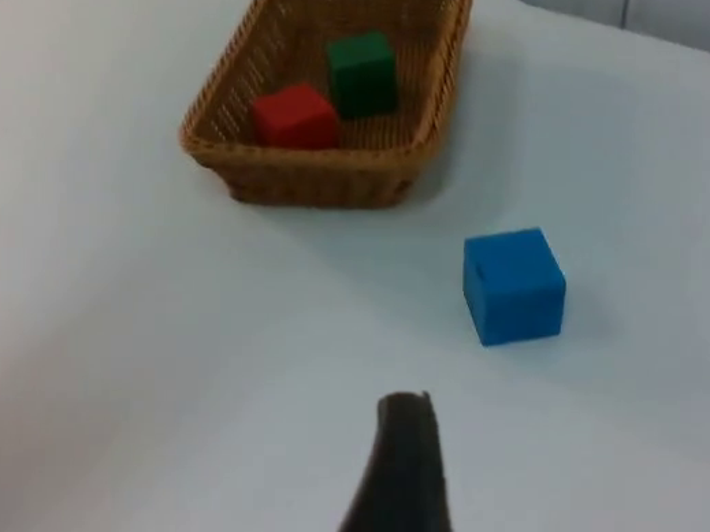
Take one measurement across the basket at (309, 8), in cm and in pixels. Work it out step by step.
True size ≈ 19.7 cm
Opposite edges: (207, 80), (454, 93)
Size in the image = √((454 − 207)² + (93 − 80)²) = 247 px
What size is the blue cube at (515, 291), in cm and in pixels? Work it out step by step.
True size ≈ 6.7 cm
Opposite edges: (506, 233), (523, 339)
Size in the image = √((523 − 506)² + (339 − 233)²) = 107 px
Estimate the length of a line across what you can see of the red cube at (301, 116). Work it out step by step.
True size ≈ 6.5 cm
Opposite edges: (252, 116), (337, 116)
Size in the image = 337 − 252 = 85 px
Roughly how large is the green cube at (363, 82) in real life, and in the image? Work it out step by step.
True size ≈ 6.5 cm
Opposite edges: (358, 36), (368, 115)
Size in the image = √((368 − 358)² + (115 − 36)²) = 80 px
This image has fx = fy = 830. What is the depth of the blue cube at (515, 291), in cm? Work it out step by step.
Depth = focal length × true size / size in the image = 830 × 6.7 / 107 = 52.0 cm
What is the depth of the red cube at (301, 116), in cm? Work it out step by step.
Depth = focal length × true size / size in the image = 830 × 6.5 / 85 = 63.5 cm
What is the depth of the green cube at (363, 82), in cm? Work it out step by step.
Depth = focal length × true size / size in the image = 830 × 6.5 / 80 = 67.4 cm
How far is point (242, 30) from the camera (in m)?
0.73
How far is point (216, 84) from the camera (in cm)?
66.2
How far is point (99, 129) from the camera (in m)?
0.74
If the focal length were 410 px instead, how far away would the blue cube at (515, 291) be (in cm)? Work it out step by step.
Depth = focal length × true size / size in the image = 410 × 6.7 / 107 = 25.7 cm
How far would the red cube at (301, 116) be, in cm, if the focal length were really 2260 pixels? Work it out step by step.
Depth = focal length × true size / size in the image = 2260 × 6.5 / 85 = 172.8 cm
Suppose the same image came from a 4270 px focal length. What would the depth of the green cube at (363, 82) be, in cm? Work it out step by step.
Depth = focal length × true size / size in the image = 4270 × 6.5 / 80 = 346.9 cm
